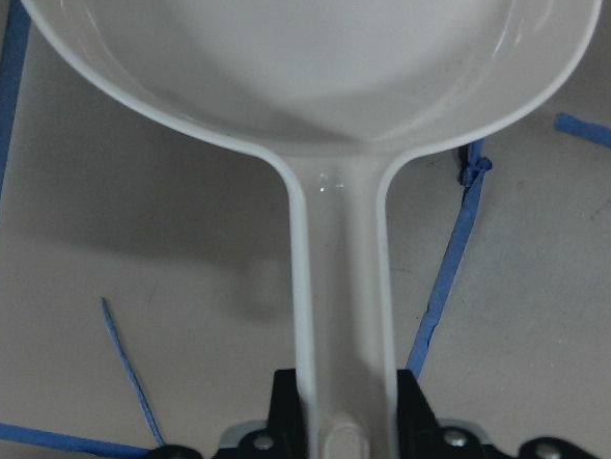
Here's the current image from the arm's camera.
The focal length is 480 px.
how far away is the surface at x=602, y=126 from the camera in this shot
10.2 inches
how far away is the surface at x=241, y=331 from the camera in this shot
10.2 inches
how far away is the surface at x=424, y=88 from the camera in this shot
8.3 inches
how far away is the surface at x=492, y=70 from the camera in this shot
7.9 inches
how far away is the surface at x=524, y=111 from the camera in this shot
6.6 inches
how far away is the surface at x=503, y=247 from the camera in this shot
10.5 inches
